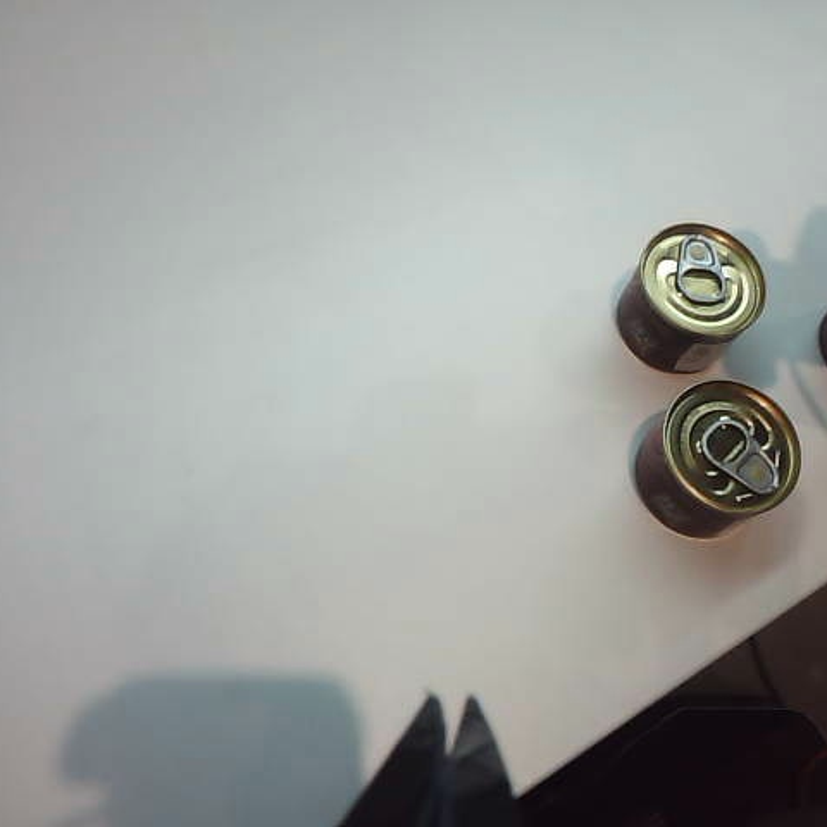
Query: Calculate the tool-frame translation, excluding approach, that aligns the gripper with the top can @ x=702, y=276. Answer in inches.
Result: right by 3.1 inches, then down by 1.0 inches
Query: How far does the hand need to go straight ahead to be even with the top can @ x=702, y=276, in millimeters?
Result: 245 millimeters
